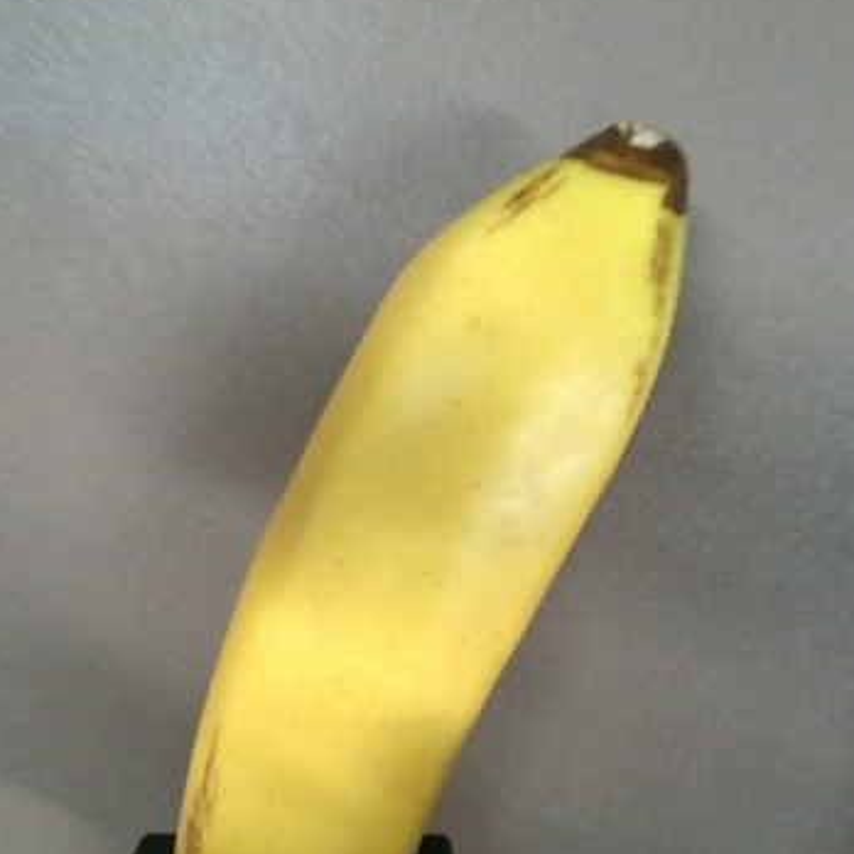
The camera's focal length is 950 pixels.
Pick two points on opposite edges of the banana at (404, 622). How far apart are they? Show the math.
Real size ~ 3.6 cm
Edges: (251, 565), (506, 660)
Size in the image = sqrt((506 - 251)**2 + (660 - 565)**2) = 272 px
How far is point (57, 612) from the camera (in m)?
0.174
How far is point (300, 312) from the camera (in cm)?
15.3
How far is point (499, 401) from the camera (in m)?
0.111
